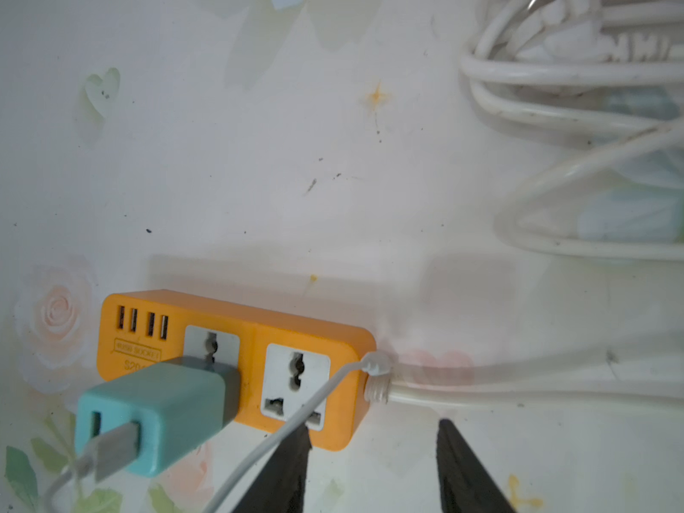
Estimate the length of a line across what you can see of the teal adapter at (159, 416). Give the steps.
True size ≈ 4.3 cm
Edges: (141, 369), (176, 461)
Apparent size = √((176 - 141)² + (461 - 369)²) = 98 px
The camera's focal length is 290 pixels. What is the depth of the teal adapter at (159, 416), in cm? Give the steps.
Distance from the camera = focal length × true size / apparent size = 290 × 4.3 / 98 = 12.7 cm
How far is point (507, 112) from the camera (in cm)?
13.1
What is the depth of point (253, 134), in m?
0.18
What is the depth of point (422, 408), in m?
0.15
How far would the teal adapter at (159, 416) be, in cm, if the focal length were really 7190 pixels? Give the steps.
Distance from the camera = focal length × true size / apparent size = 7190 × 4.3 / 98 = 315.5 cm
